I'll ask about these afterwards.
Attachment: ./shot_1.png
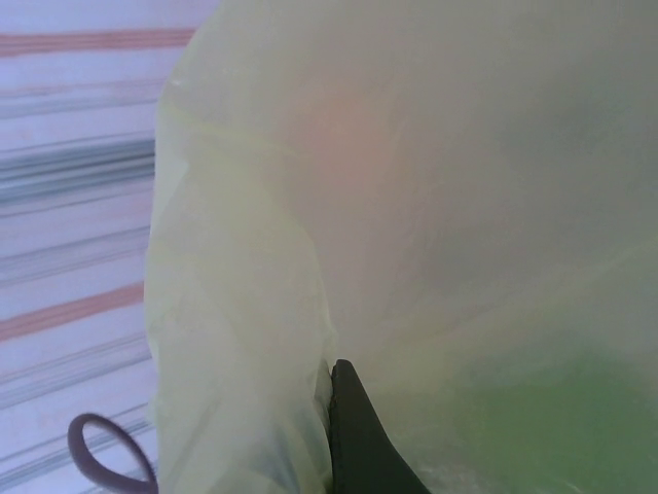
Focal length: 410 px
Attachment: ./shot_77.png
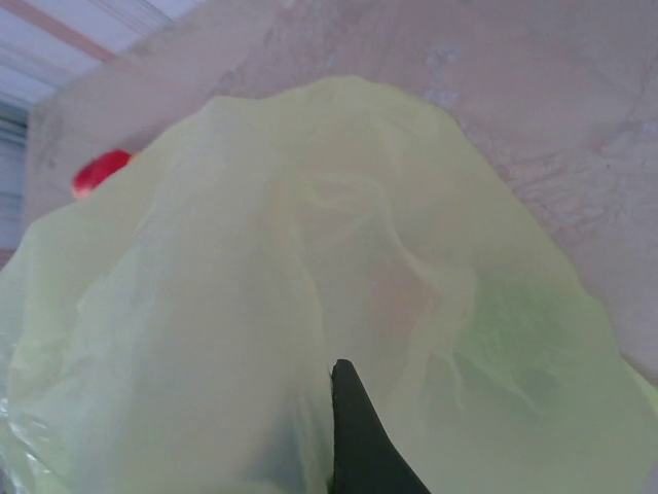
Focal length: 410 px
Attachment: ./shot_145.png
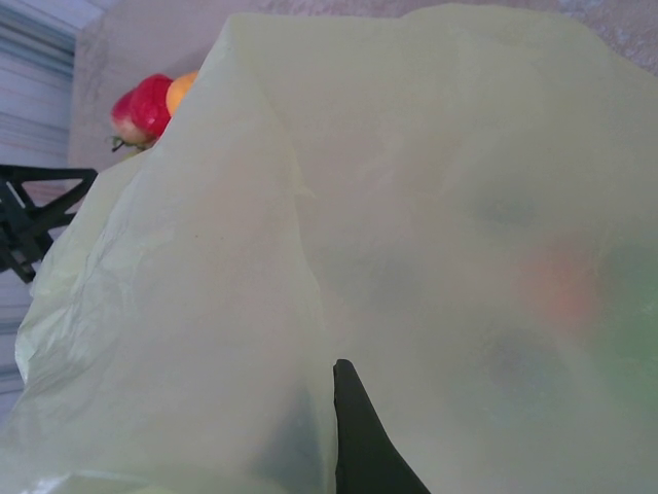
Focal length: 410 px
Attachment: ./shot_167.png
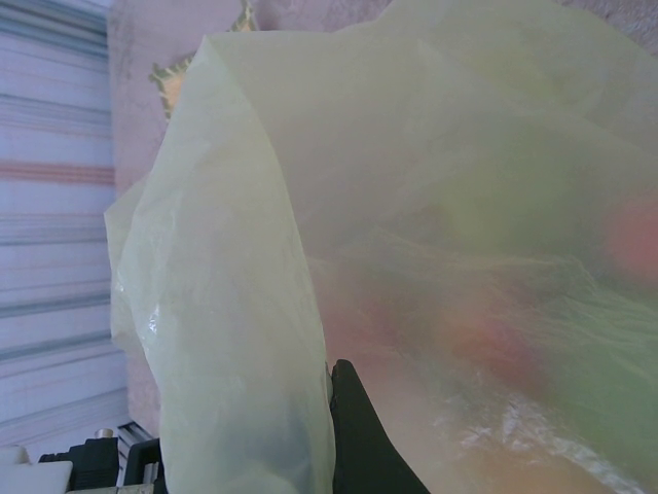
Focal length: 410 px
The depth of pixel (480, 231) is 241 millimeters.
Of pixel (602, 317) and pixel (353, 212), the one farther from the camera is pixel (353, 212).
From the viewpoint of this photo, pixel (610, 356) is 195 millimeters away.
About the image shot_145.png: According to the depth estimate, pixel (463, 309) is 264 millimeters from the camera.
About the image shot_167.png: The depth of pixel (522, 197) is 222 millimeters.
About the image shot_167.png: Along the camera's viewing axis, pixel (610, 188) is 192 millimeters out.
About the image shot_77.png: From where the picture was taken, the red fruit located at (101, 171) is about 464 millimeters away.
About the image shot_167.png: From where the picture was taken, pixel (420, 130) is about 264 millimeters away.
